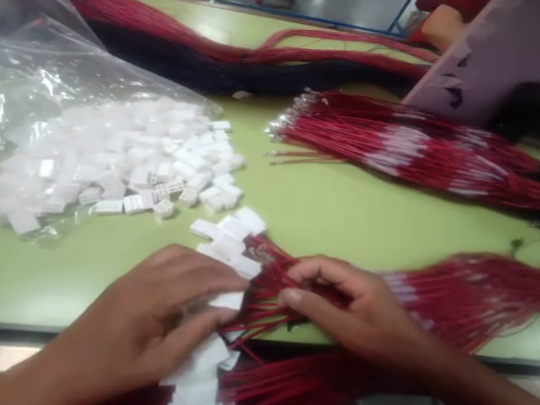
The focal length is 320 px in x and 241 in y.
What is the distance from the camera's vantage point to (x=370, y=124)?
19.56 inches

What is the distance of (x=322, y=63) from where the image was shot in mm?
600

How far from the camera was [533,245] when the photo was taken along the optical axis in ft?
1.521

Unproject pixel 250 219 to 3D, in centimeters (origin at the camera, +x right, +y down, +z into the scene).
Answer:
(-2.2, 2.1, 36.0)

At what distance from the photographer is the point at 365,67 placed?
0.626 metres

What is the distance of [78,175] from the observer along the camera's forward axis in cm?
35.0

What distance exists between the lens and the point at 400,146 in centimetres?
42.4

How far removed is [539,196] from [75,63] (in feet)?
2.075

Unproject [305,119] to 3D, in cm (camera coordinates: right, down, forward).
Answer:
(5.5, -17.3, 47.7)

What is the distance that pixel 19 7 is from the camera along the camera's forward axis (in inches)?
12.71

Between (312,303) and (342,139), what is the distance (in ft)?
0.995

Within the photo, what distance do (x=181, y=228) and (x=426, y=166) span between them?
340mm

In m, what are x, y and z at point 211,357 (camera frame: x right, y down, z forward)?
(-0.044, 0.147, 0.271)

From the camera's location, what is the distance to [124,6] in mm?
620

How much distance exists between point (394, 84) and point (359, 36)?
0.282m

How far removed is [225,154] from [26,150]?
0.783 feet

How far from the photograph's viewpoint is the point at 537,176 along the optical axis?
0.508 metres
